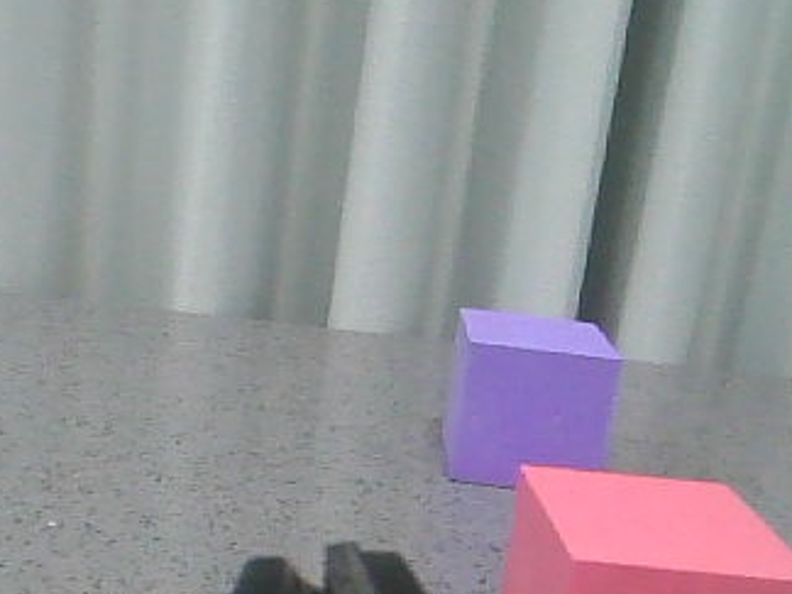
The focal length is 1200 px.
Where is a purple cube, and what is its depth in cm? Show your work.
Position in the image: (536, 385)
Edges: (449, 391), (612, 412)
Size in the image = √((612 - 449)² + (412 - 391)²) = 164 px
Actual size ≈ 6.5 cm
Depth = focal length × actual size / size in the image = 1200 × 6.5 / 164 = 47.6 cm
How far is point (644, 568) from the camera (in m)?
0.281
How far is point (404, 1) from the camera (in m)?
0.674
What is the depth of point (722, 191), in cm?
72.1
